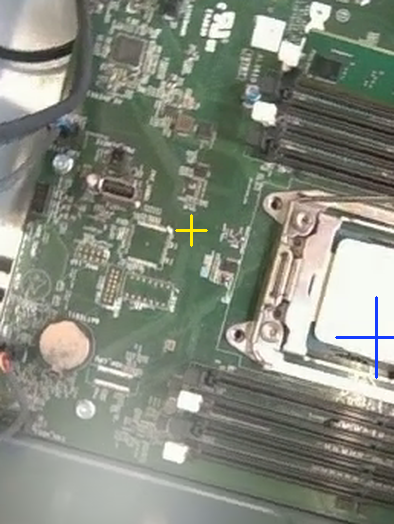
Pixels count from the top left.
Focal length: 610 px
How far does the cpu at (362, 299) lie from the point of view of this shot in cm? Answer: approx. 23.9 centimeters
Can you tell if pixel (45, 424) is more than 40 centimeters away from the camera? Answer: no
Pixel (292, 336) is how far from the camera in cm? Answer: approx. 23.9 centimeters
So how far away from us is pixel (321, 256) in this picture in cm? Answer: approx. 24.2 centimeters
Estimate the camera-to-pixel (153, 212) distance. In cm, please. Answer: approx. 25.1 centimeters
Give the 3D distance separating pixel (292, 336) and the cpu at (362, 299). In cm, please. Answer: approx. 3.1 centimeters
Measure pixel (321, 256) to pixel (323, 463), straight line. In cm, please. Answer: approx. 8.4 centimeters
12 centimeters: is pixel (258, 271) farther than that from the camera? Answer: yes
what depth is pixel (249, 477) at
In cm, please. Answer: approx. 24.2 centimeters
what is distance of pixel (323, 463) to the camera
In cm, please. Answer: approx. 23.8 centimeters
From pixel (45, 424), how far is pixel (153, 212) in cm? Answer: approx. 9.7 centimeters
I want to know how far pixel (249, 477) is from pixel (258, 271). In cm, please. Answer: approx. 8.5 centimeters
